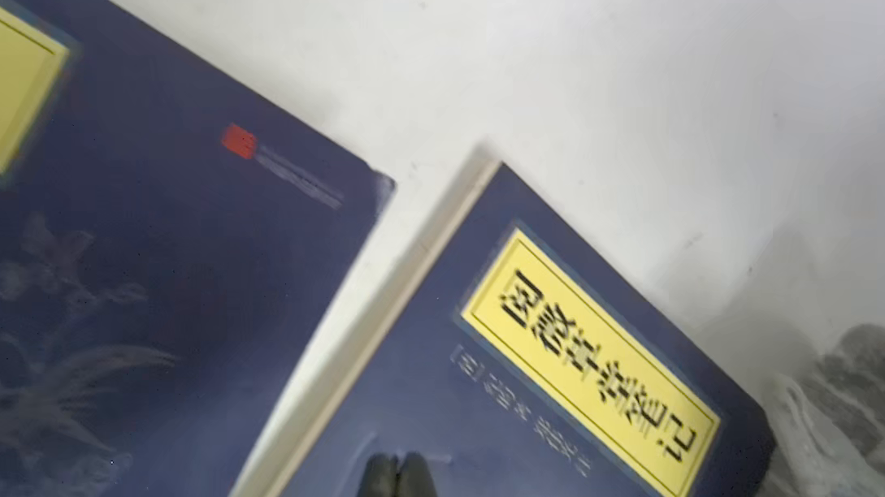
- Pushing the book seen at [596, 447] from its right side in the image, would it travel toward the edge or the middle of the photo?
= the middle
- A person stands in front of the camera, facing it. Which of their hands, left or right, is nearer to the book?
= left
